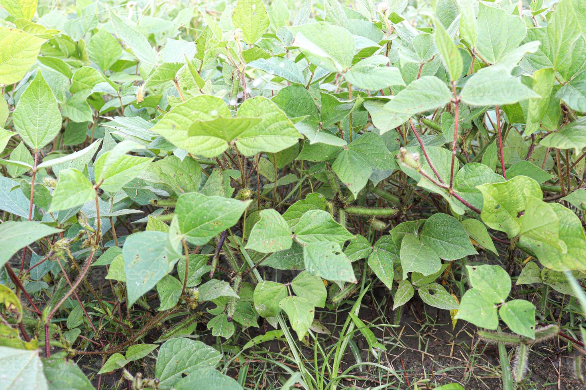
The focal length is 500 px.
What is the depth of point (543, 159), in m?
0.653
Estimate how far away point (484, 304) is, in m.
0.465
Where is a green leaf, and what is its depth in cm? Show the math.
Position in the image: (37, 114)
Opposite edges: (36, 148), (38, 71)
Size in pixels = √((38 - 36)² + (148 - 71)²) = 77 px
Physical size ≈ 8.6 cm
Depth = focal length · physical size / size in pixels = 500 · 8.6 / 77 = 55.8 cm
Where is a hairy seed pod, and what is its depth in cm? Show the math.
Position in the image: (499, 337)
Opposite edges: (477, 334), (520, 340)
Size in pixels = √((520 - 477)² + (340 - 334)²) = 43 px
Physical size ≈ 4.3 cm
Depth = focal length · physical size / size in pixels = 500 · 4.3 / 43 = 50.0 cm
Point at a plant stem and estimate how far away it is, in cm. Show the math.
Position in the image: (455, 135)
Opposite edges: (451, 189), (453, 81)
Size in pixels = √((453 - 451)² + (189 - 81)²) = 108 px
Physical size ≈ 10.0 cm
Depth = focal length · physical size / size in pixels = 500 · 10.0 / 108 = 46.3 cm
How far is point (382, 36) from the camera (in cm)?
60.6
